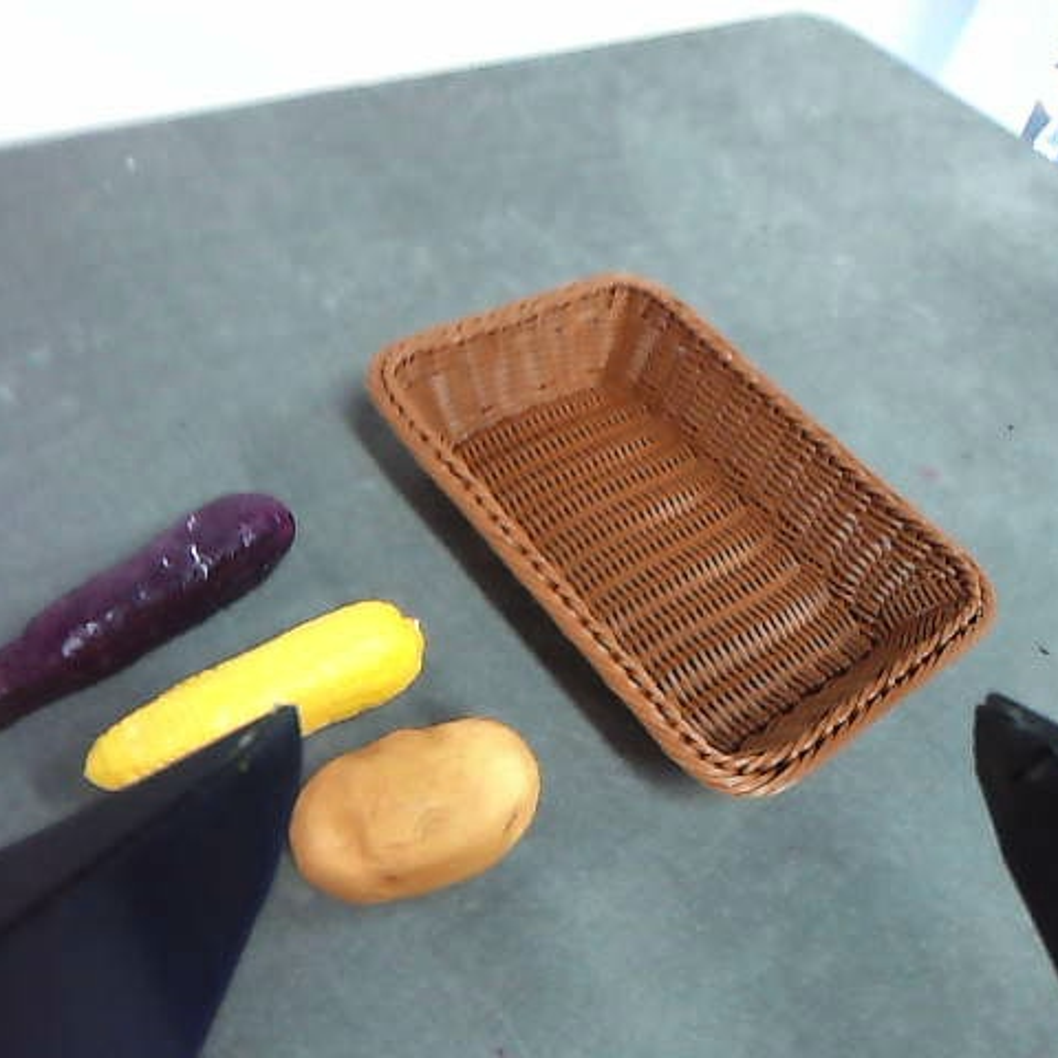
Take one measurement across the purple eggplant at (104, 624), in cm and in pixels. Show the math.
Physical size ≈ 3.8 cm
Edges: (80, 585), (129, 664)
Apparent size = √((129 − 80)² + (664 − 585)²) = 93 px
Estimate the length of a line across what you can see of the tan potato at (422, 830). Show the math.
Physical size ≈ 5.9 cm
Edges: (389, 735), (442, 887)
Apparent size = √((442 − 389)² + (887 − 735)²) = 161 px
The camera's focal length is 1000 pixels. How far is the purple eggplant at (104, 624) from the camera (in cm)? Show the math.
Depth = focal length × physical size / apparent size = 1000 × 3.8 / 93 = 40.9 cm
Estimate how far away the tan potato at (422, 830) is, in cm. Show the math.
Depth = focal length × physical size / apparent size = 1000 × 5.9 / 161 = 36.6 cm
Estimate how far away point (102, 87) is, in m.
0.665
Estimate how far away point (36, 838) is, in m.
0.094
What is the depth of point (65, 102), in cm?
65.6
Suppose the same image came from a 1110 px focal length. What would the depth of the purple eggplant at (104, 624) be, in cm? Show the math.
Depth = focal length × physical size / apparent size = 1110 × 3.8 / 93 = 45.4 cm
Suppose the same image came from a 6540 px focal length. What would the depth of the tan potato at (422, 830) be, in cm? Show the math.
Depth = focal length × physical size / apparent size = 6540 × 5.9 / 161 = 239.7 cm
